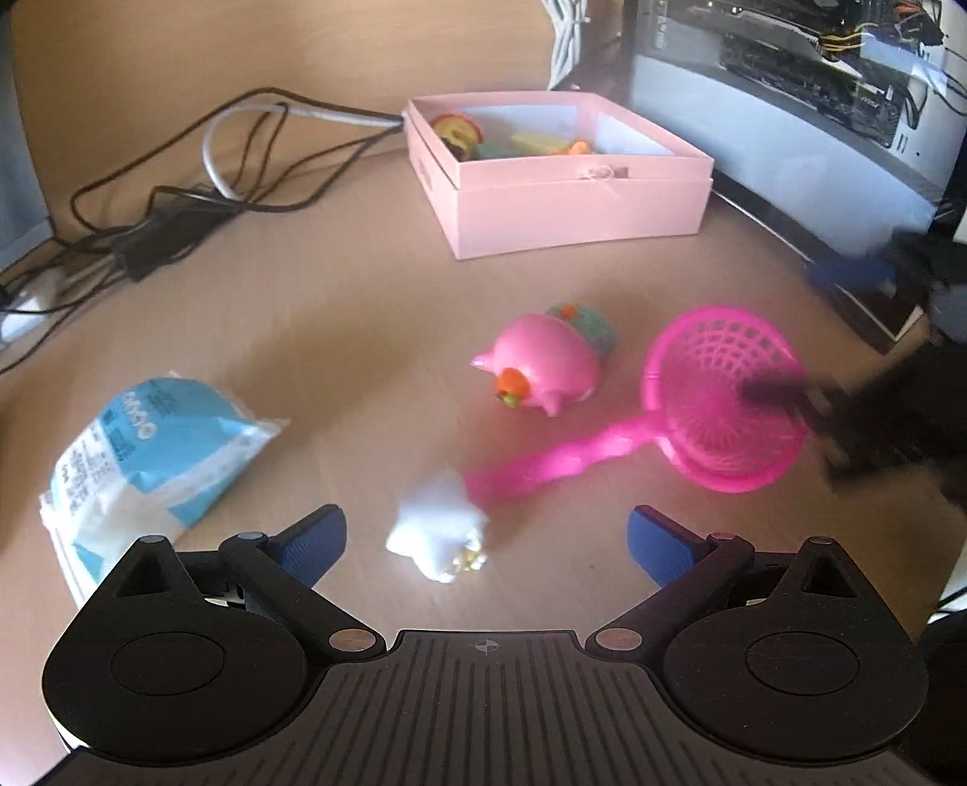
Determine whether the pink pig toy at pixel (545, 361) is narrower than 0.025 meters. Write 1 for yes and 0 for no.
0
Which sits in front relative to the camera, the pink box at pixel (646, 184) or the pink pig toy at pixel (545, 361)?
the pink pig toy
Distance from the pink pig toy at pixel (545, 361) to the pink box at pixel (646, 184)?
0.176 meters
